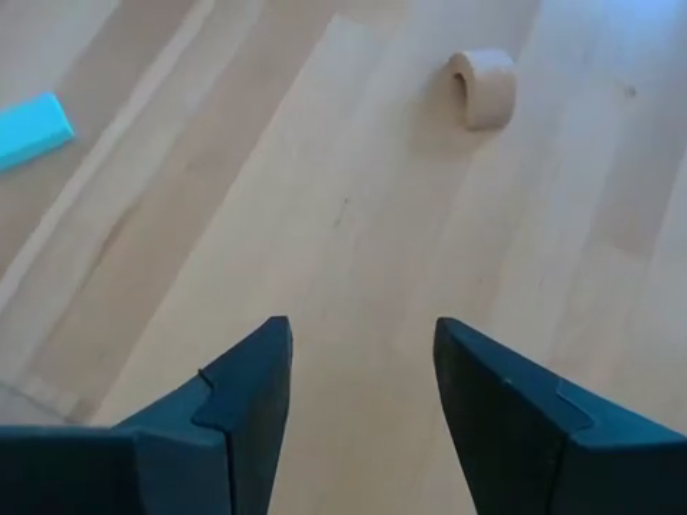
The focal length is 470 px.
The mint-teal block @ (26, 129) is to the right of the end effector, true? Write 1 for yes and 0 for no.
0
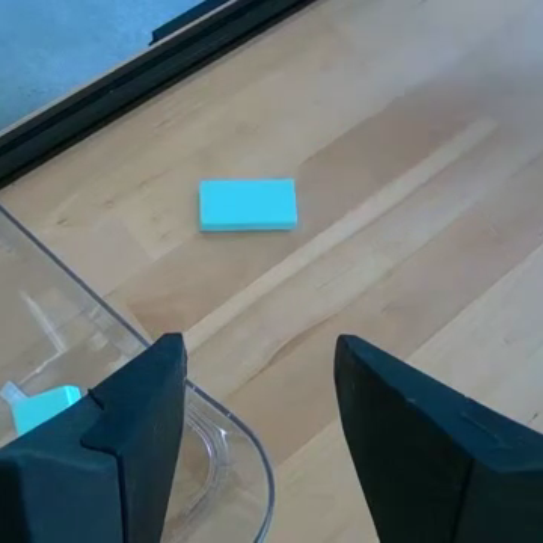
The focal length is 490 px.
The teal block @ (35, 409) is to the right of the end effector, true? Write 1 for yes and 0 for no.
0
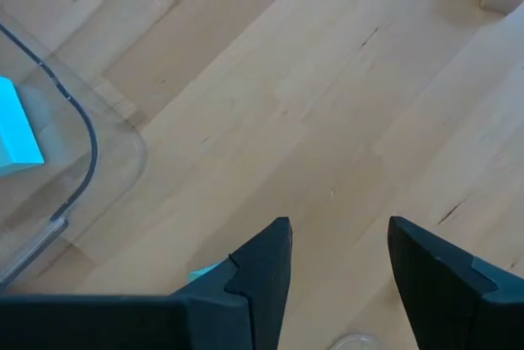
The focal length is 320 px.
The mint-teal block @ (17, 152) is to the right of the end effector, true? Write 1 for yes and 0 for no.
0
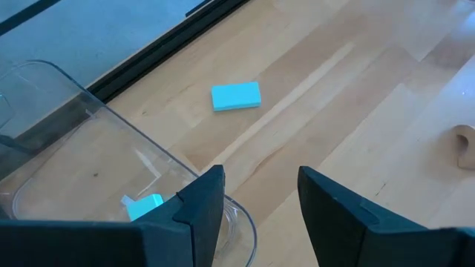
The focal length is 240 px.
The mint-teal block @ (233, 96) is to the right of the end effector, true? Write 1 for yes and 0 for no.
0
